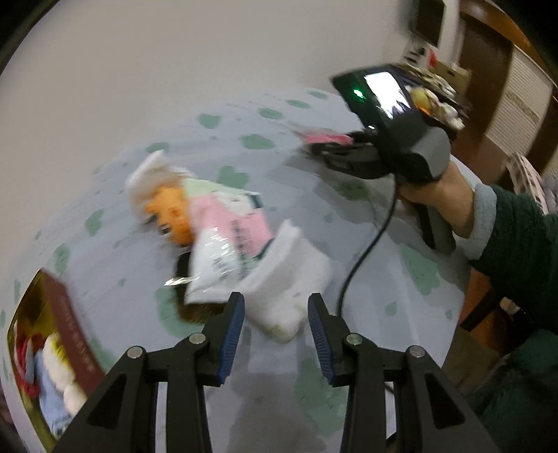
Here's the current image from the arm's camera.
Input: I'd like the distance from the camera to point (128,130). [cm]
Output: Close to 32.4 centimeters.
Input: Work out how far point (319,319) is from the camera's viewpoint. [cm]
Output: 9.4 centimeters or so.
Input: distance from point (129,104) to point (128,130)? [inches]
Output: 2.3 inches or so.
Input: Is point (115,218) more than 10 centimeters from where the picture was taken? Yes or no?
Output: Yes
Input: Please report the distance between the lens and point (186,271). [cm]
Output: Around 19.2 centimeters.
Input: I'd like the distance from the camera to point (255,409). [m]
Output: The camera is 0.134 meters from point (255,409).
